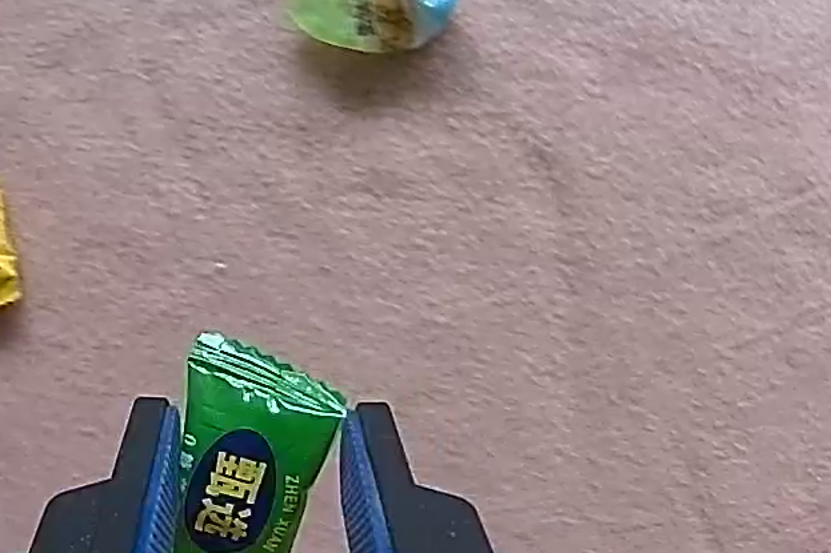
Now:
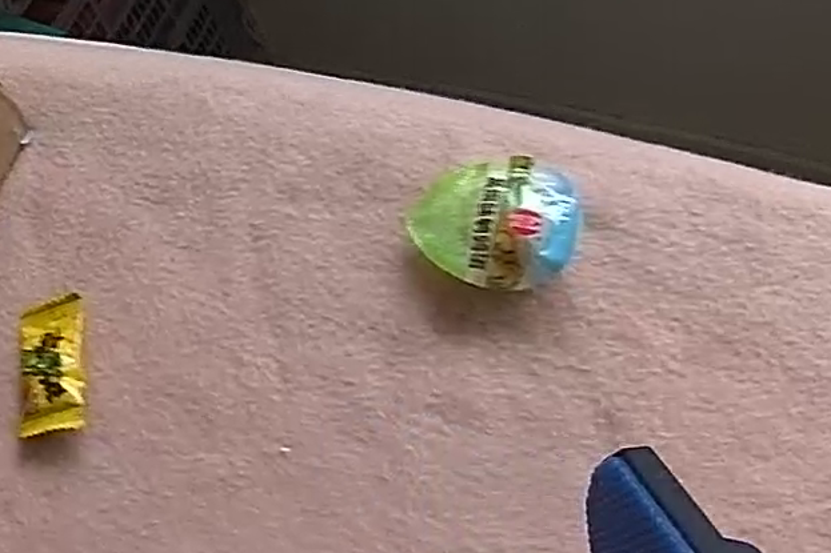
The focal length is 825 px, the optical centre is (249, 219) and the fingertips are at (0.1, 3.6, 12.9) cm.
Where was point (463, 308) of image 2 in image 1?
[366, 82]
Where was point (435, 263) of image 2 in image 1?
[325, 42]
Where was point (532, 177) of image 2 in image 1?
out of view
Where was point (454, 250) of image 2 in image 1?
[340, 23]
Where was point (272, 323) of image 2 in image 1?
[182, 146]
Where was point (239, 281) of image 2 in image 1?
[142, 117]
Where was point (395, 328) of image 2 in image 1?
[302, 119]
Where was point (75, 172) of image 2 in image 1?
out of view
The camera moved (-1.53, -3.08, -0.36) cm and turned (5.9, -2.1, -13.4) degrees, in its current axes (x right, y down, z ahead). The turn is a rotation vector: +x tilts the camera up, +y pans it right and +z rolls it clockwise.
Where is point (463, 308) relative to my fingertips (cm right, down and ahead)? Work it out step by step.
Same point in image 1: (366, 82)
Lens distortion: small
Without the rotation = (366, 82) rotated by (-5.9, 2.1, 13.4) degrees = (414, 201)
Parallax in y = 201 - 308 = -107 px
Pixels from centre = 201 - 219 = -18 px
Depth = (focal length * move down - pixels from centre * move ahead) / parallax = (825 * (-3.08) - (-18) * (-0.36)) / (-107) = (-2541 - 6.48) / (-107) = -2547.48 / (-107) = 23.8 cm
Right of the camera: about 6.4 cm
Down from the camera: about 2.7 cm
Offset = (right, down, depth) - fingertips = (6.4, 2.7, 23.8) - (0.1, 3.6, 12.9) = (6.3, -0.9, 10.9) cm
Between the fingers? no
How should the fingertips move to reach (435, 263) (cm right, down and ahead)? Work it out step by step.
Same point in image 1: (325, 42)
Lens distortion: small
Without the rotation = (325, 42) rotated by (-5.9, 2.1, 13.4) degrees = (383, 153)
Parallax in y = 153 - 263 = -110 px
Pixels from centre = 153 - 219 = -66 px
Depth = (focal length * move down - pixels from centre * move ahead) / parallax = (825 * (-3.08) - (-66) * (-0.36)) / (-110) = (-2541 - 23.76) / (-110) = -2564.76 / (-110) = 23.3 cm
Right of the camera: about 5.4 cm
Down from the camera: about 1.3 cm
Offset = (right, down, depth) - fingertips = (5.4, 1.3, 23.3) - (0.1, 3.6, 12.9) = (5.3, -2.3, 10.4) cm
Between the fingers? no
